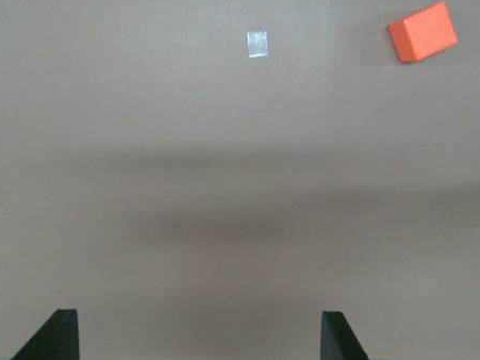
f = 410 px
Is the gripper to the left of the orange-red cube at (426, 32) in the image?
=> Yes.
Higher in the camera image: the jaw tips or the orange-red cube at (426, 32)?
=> The orange-red cube at (426, 32).
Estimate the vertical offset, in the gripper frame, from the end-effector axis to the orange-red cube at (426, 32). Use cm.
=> 18.5 cm up.
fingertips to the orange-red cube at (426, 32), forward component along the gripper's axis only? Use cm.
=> 32.0 cm.
